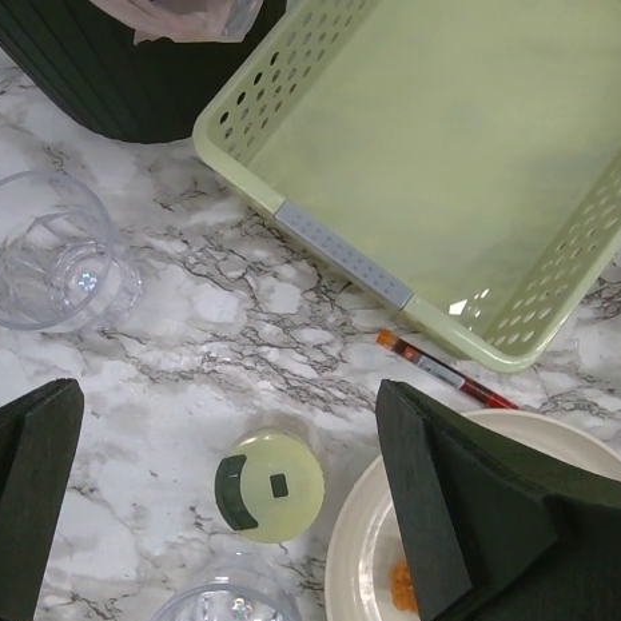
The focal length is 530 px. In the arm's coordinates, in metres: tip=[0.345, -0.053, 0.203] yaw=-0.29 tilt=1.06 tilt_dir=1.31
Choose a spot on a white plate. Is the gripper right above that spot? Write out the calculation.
White plate: pixel (363, 553)
Spot straight below the gripper: (256, 410)
Error right in the image ≈ 0.063 m
Error up in the image ≈ -0.086 m
Image right, in the arm's axes = (cos(yaw), sin(yaw)) = (cos(-0.29), sin(-0.29)) = (0.958, -0.286)
Image up, in the arm's axes = (-sin(yaw), cos(yaw)) = (0.286, 0.958)
Move = error right × image right + error up × image up = 0.063 × (0.958, -0.286) + (-0.086) × (0.286, 0.958) = (0.036, -0.100) m
Goal = tip + move = (0.345, -0.053) + (0.036, -0.100) = (0.381, -0.153) m
Length of the move = √(0.036² + (-0.100)²) = 0.106 m
Lined up (within 0.02 m)? 0.106 ≥ 0.02, so no
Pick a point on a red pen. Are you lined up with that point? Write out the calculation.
Red pen: pixel (387, 339)
Spot straight below the gripper: (256, 410)
Error right in the image ≈ 0.083 m
Error up in the image ≈ 0.043 m
Image right, in the arm's axes = (cos(yaw), sin(yaw)) = (cos(-0.29), sin(-0.29)) = (0.958, -0.286)
Image up, in the arm's axes = (-sin(yaw), cos(yaw)) = (0.286, 0.958)
Move = error right × image right + error up × image up = 0.083 × (0.958, -0.286) + 0.043 × (0.286, 0.958) = (0.092, 0.017) m
Goal = tip + move = (0.345, -0.053) + (0.092, 0.017) = (0.437, -0.036) m
Length of the move = √(0.092² + 0.017²) = 0.094 m
Lined up (within 0.02 m)? 0.094 ≥ 0.02, so no
